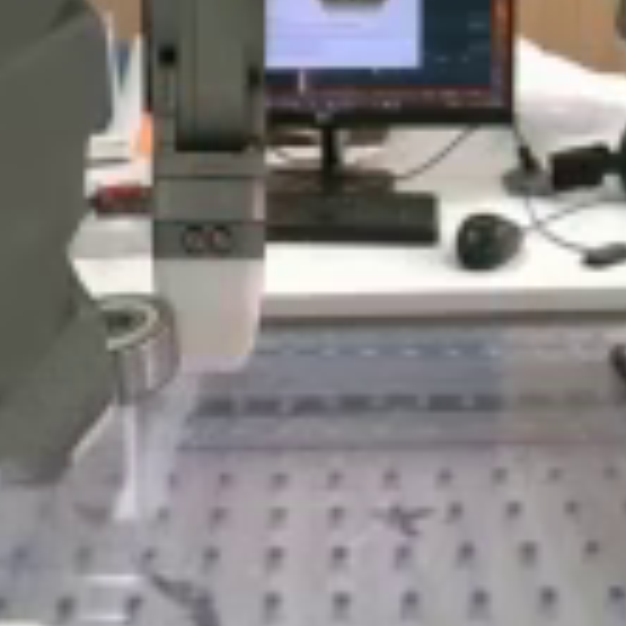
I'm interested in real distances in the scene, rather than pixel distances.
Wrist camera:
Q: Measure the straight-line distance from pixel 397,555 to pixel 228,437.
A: 10.8cm.
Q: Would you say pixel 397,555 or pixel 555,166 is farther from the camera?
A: Pixel 555,166.
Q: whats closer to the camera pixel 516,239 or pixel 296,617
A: Pixel 296,617.
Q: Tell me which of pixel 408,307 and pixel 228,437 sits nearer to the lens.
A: Pixel 228,437.
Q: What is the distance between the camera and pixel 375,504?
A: 32.9cm.
